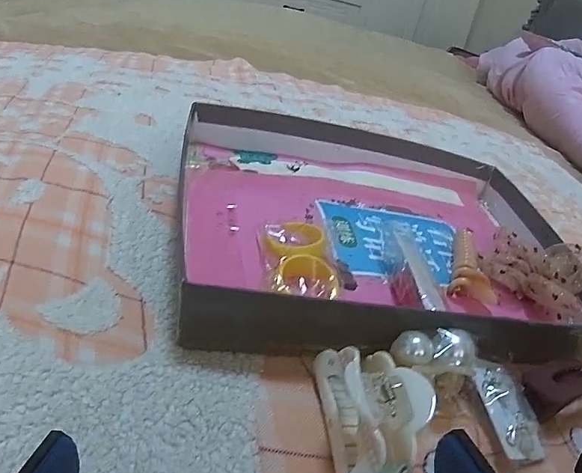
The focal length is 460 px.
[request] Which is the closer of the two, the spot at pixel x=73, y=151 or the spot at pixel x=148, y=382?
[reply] the spot at pixel x=148, y=382
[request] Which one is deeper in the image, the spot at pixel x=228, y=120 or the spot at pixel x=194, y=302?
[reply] the spot at pixel x=228, y=120
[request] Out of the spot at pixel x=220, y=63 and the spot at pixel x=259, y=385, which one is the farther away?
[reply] the spot at pixel x=220, y=63
